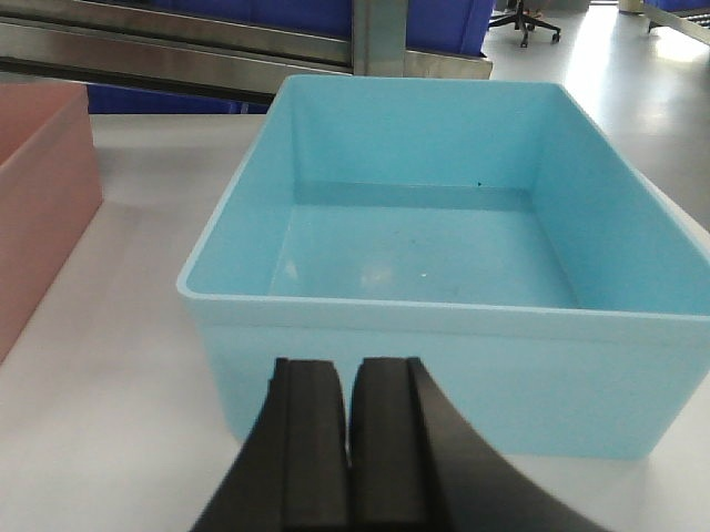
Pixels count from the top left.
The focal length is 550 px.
Not the pixel distance, the real one: how far is the light-blue tub at (444, 355) from the spot at pixel (257, 290)? I need it in meters. Answer in JSON.
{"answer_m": 0.159}
How far away does the spot at pixel (337, 133) sit from the point where this was shot? I need it in meters. Answer in JSON.
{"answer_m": 0.516}
does the light-blue tub at (444, 355) sit further than 0.1 metres away from the lens
Answer in JSON.
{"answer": true}
which of the spot at pixel (141, 308) and the spot at pixel (320, 490) does the camera see from farther away
Answer in JSON.
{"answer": "spot at pixel (141, 308)"}
If I'm looking through this camera, how far away is the spot at pixel (257, 290)? I need it in meters. Answer in JSON.
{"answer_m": 0.370}
what is distance of the spot at pixel (388, 420) to the camera
I need it in meters. Answer in JSON.
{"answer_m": 0.096}
